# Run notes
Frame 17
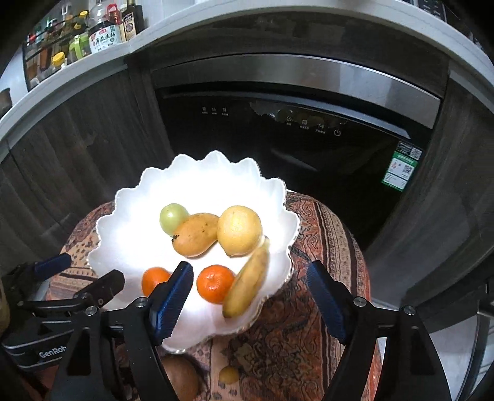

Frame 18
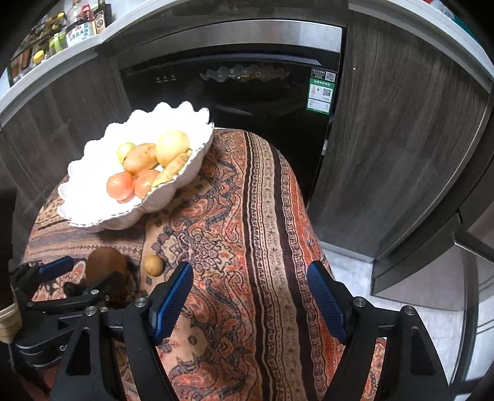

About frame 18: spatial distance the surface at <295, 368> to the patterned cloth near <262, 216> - 173 mm
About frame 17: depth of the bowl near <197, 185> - 307 mm
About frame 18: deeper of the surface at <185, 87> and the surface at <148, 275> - the surface at <185, 87>
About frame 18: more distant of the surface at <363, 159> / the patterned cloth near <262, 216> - the surface at <363, 159>
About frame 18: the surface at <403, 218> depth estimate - 393 mm
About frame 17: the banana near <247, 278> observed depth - 185 mm
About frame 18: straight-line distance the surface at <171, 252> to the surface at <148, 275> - 40 mm
